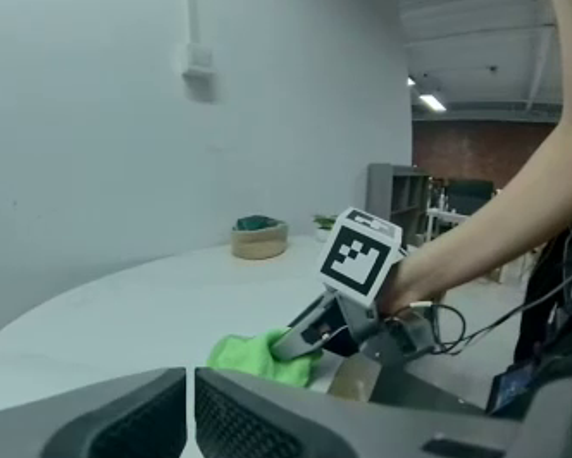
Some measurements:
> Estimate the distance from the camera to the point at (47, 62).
37.9 cm or so.
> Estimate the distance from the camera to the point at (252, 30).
83.4 cm or so.
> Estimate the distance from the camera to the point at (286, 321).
45.6 cm or so.
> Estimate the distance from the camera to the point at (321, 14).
113.5 cm or so.
